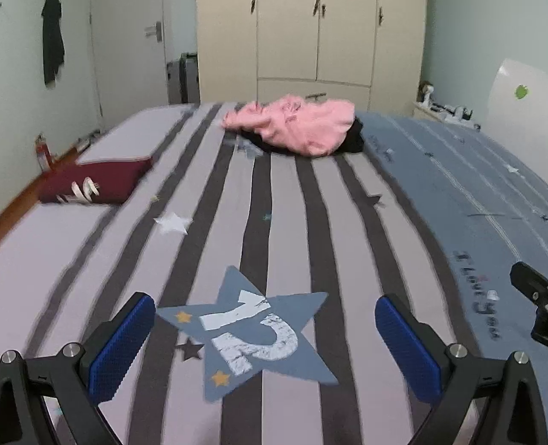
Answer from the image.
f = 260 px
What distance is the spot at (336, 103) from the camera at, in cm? It's about 79.3 cm away.
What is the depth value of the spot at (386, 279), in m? 0.358 m, roughly.
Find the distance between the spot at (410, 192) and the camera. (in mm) Estimated at 558 mm.
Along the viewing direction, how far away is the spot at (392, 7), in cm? Around 119.2 cm.
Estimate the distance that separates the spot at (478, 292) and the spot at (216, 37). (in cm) It comes to 179.3 cm.
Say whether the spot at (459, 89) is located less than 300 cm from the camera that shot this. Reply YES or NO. YES.
